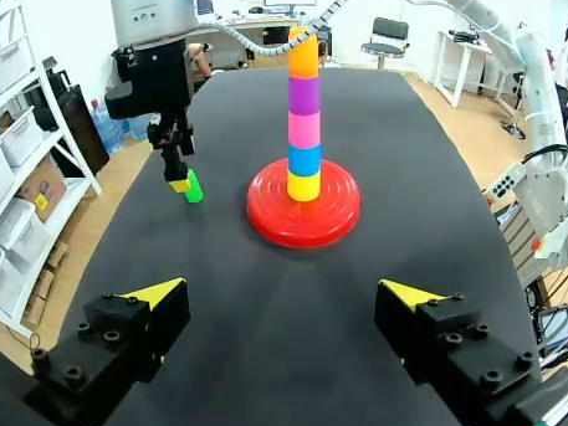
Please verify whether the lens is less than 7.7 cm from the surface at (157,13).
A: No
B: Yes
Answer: A
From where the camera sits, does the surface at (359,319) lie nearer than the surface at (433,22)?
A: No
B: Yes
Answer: B
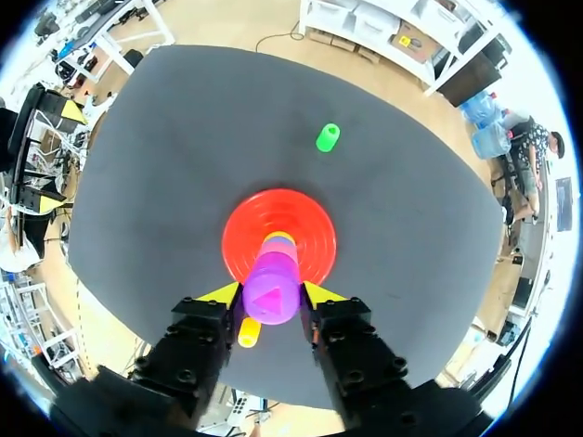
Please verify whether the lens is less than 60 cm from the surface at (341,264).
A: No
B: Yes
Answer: B
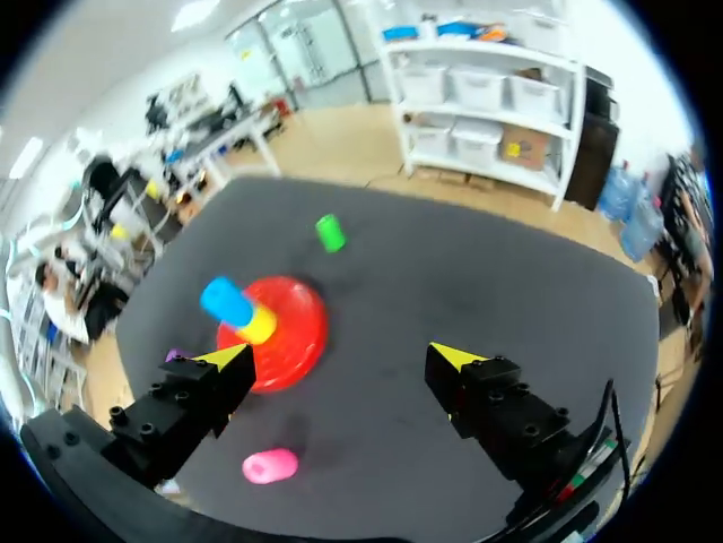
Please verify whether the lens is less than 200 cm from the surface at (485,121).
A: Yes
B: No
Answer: A
